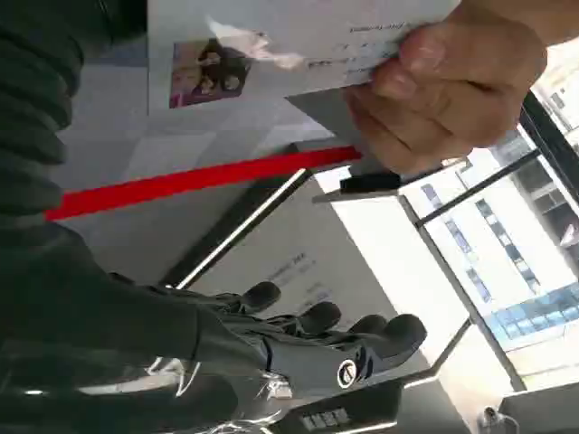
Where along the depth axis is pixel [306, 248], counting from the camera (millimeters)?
3510 millimeters
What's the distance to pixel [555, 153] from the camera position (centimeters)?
279.1 centimeters
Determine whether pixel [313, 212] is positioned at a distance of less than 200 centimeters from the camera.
No
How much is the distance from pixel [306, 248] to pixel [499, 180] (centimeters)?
179.5 centimeters
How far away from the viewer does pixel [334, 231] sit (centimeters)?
330.1 centimeters
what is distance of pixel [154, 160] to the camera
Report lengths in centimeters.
255.0 centimeters
